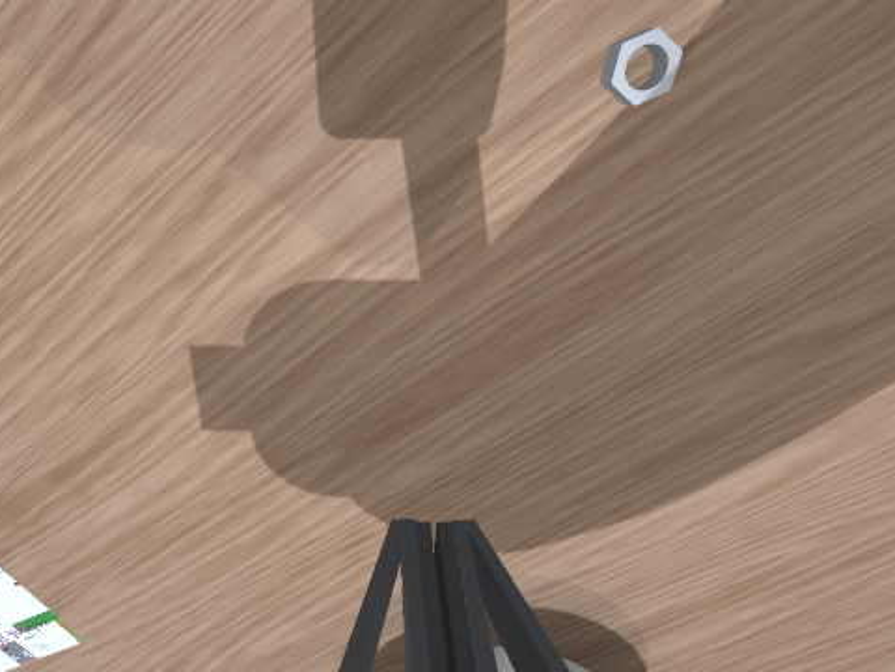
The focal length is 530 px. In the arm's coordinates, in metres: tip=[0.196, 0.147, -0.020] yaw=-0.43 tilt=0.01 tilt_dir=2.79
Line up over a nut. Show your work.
Nut: pixel (659, 71)
Spot straight below the gripper: (411, 343)
Error right in the picture ≈ 0.050 m
Error up in the picture ≈ 0.068 m
Picture right, in the arm's axes = (cos(yaw), sin(yaw)) = (cos(-0.43), sin(-0.43)) = (0.909, -0.417)
Picture up, in the arm's axes = (-sin(yaw), cos(yaw)) = (0.417, 0.909)
Move = error right × picture right + error up × picture up = 0.050 × (0.909, -0.417) + 0.068 × (0.417, 0.909) = (0.074, 0.041) m
Goal = tip + move = (0.196, 0.147) + (0.074, 0.041) = (0.270, 0.188) m
Distance to move = √(0.074² + 0.041²) = 0.085 m
Lined up to begin with (within 0.02 m)? 0.085 ≥ 0.02, so no
